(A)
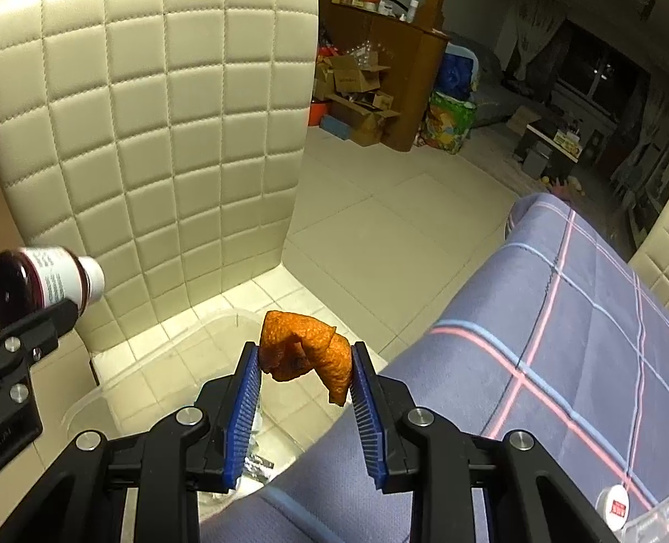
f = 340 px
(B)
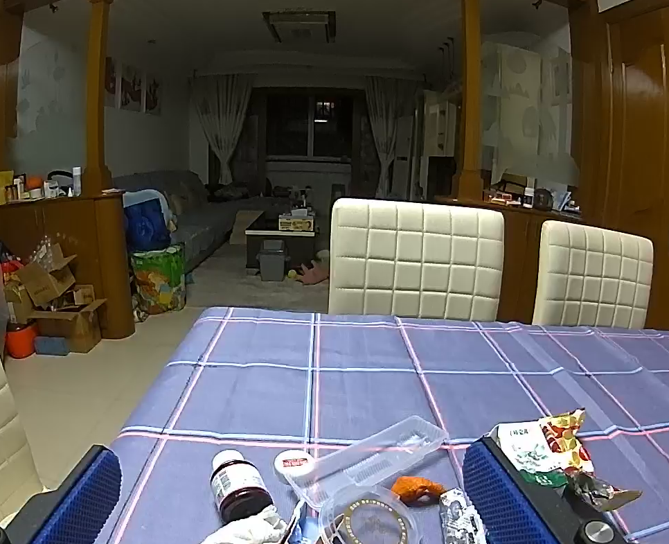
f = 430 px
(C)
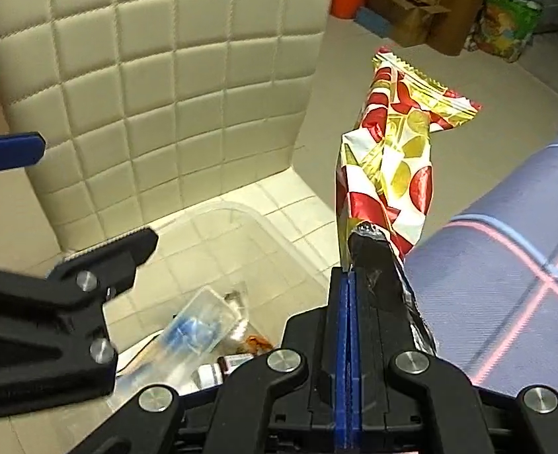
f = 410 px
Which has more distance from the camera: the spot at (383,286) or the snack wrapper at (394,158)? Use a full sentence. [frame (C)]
For the snack wrapper at (394,158) versus the spot at (383,286), the deeper object is the snack wrapper at (394,158).
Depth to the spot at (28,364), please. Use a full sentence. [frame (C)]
The distance between the lens and the spot at (28,364) is 0.1 m.
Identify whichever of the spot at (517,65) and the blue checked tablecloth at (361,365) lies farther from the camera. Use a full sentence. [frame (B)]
When the spot at (517,65) and the blue checked tablecloth at (361,365) are compared by camera distance, the farther is the spot at (517,65).
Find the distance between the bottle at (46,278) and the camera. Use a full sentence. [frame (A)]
The camera is separated from the bottle at (46,278) by 0.1 m.
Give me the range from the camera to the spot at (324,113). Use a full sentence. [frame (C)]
The spot at (324,113) appears at a camera distance of 1.5 m.
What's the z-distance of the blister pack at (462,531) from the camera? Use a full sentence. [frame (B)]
Along the camera's viewing axis, the blister pack at (462,531) is 0.3 m out.
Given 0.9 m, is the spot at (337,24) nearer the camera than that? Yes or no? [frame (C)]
No
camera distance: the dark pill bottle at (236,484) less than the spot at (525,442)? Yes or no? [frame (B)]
Yes
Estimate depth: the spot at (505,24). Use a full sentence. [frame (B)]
Measured from the camera, the spot at (505,24) is 2.7 m away.
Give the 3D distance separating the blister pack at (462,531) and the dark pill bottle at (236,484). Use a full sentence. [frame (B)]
Taking depth into account, the blister pack at (462,531) and the dark pill bottle at (236,484) are 0.2 m apart.
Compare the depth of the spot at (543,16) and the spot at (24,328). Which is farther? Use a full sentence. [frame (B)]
Between the spot at (543,16) and the spot at (24,328), the greater distance from the camera belongs to the spot at (543,16).
